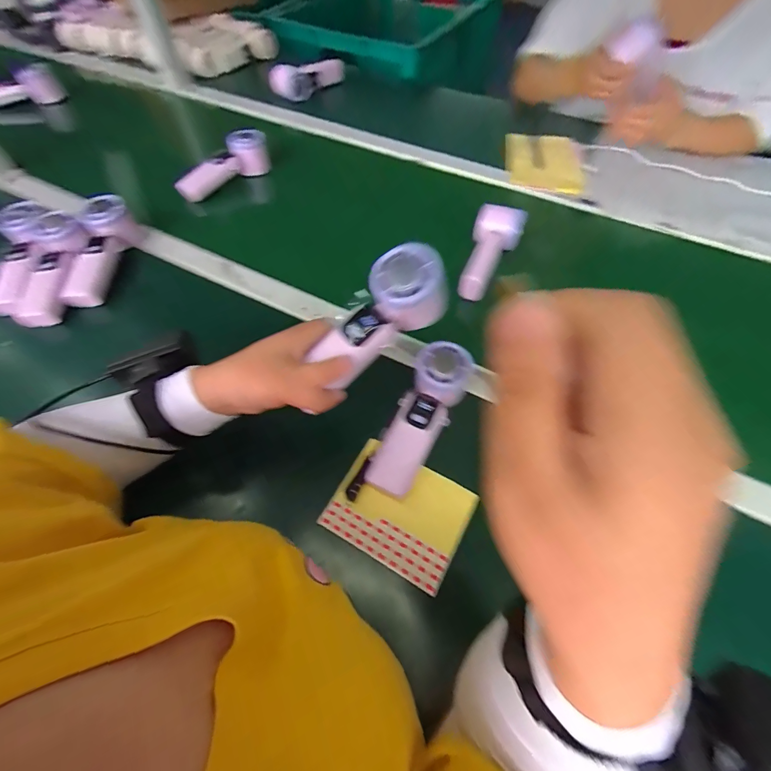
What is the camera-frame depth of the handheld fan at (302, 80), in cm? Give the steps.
Edge pixels: (269, 85), (345, 77)
Actual span across the view: about 17.6 cm
Span in the image = sqrt((345 - 269)^2 + (85 - 77)^2) = 76 px
Focal length: about 370 px
Depth = focal length * actual span / span in the image = 370 * 17.6 / 76 = 85.7 cm
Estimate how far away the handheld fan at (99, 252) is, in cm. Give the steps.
Edge pixels: (115, 195), (92, 308)
Actual span across the view: about 15.9 cm
Span in the image = sqrt((115 - 92)^2 + (308 - 195)^2) = 115 px
Depth = focal length * actual span / span in the image = 370 * 15.9 / 115 = 51.2 cm
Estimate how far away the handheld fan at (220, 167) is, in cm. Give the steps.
Edge pixels: (174, 184), (267, 145)
Actual span across the view: about 18.1 cm
Span in the image = sqrt((267 - 174)^2 + (184 - 145)^2) = 101 px
Depth = focal length * actual span / span in the image = 370 * 18.1 / 101 = 66.3 cm
